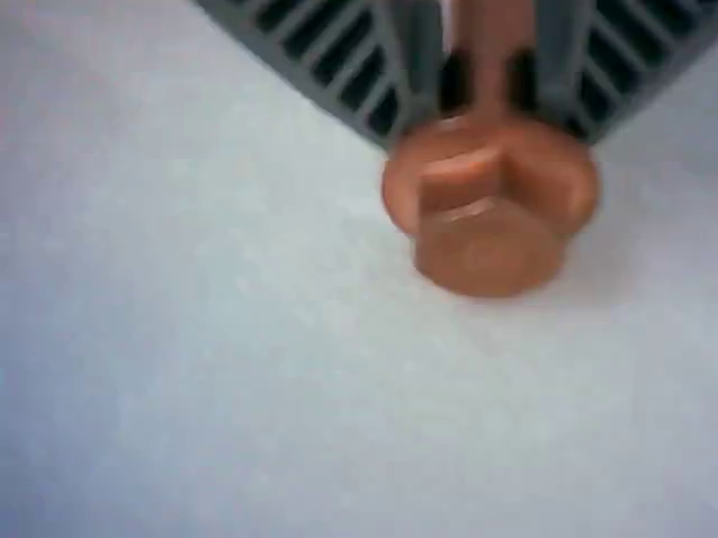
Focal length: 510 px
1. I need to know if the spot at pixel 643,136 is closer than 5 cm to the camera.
no
